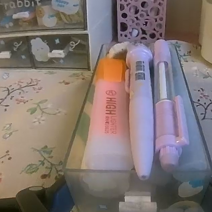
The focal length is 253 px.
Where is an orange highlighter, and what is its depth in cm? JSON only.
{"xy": [106, 111], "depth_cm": 14.2}
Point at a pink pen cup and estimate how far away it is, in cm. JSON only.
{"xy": [141, 7], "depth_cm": 31.8}
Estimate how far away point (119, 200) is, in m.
0.119
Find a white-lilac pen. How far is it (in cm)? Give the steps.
Position in the image: (140, 101)
Edges: (129, 111), (153, 111)
Apparent span = 153 - 129 = 24 px
Actual span ~ 1.2 cm
Distance = focal length * actual span / apparent span = 253 * 1.2 / 24 = 12.6 cm
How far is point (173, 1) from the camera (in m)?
0.361
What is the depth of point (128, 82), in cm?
16.5
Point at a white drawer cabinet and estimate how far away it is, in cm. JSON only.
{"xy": [18, 27], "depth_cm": 24.9}
